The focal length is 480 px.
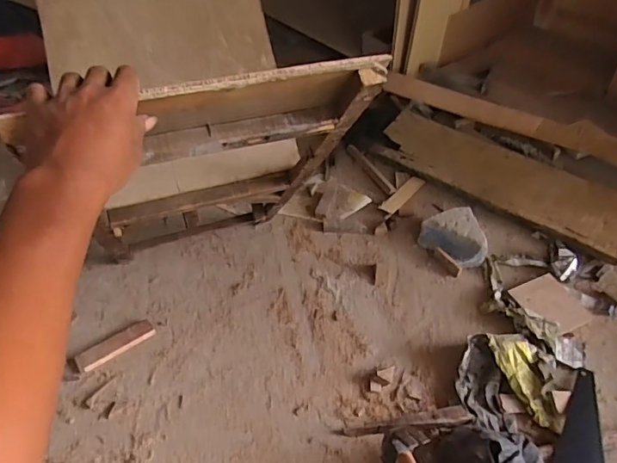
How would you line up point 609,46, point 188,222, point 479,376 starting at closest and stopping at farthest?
point 479,376
point 188,222
point 609,46

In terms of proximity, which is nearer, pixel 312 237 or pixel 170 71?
pixel 170 71

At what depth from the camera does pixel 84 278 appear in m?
1.06

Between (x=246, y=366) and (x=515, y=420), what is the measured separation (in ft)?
1.58

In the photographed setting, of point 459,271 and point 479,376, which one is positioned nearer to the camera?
point 479,376

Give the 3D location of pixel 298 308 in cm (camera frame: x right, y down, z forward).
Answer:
(-2.1, 15.9, 99.8)

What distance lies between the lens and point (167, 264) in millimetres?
1083

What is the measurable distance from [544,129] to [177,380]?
108.6cm

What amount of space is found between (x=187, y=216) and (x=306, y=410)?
45.6 centimetres

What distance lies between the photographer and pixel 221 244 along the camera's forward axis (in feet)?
3.71

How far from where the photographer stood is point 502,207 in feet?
3.85

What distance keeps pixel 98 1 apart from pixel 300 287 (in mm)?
634

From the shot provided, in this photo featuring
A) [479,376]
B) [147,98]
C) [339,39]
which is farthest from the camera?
[339,39]

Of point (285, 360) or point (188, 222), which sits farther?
point (188, 222)

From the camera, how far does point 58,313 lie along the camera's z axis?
0.26 meters

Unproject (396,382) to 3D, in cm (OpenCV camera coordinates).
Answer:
(15.8, 27.2, 87.3)

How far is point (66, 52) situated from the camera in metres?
0.72

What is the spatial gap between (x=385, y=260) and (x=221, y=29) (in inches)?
22.92

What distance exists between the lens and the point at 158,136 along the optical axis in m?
0.48

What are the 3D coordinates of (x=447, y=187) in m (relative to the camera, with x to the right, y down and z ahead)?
(0.355, -0.113, 1.232)

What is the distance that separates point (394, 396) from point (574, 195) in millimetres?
677

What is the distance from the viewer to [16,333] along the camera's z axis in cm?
22.9

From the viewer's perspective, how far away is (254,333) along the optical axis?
3.144 feet
